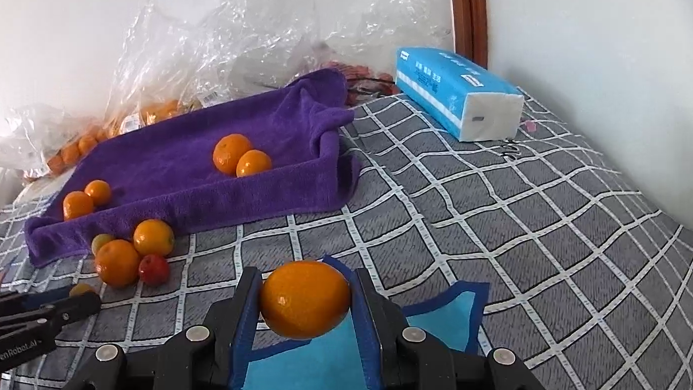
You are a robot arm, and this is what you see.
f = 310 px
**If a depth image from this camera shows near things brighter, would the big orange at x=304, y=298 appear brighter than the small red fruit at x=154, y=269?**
Yes.

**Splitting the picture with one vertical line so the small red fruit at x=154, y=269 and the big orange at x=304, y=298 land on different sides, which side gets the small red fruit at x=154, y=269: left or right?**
Left.

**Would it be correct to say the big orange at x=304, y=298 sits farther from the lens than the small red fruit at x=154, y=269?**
No.

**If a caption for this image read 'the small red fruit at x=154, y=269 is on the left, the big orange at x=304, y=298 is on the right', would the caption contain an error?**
No.

